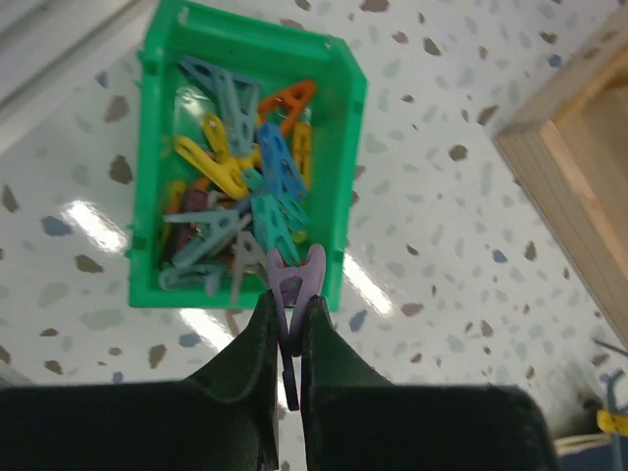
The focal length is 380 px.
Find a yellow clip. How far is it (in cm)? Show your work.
Pixel: (223, 172)
Edges: (181, 135), (247, 191)
Apparent size = √((247 − 181)² + (191 − 135)²) = 87 px
Physical size ≈ 5.4 cm
Depth = focal length × physical size / apparent size = 380 × 5.4 / 87 = 23.6 cm
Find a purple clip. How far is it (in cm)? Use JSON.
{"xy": [295, 285], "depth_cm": 16.1}
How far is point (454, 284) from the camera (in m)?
0.356
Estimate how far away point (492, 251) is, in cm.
36.4
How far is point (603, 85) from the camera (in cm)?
31.2
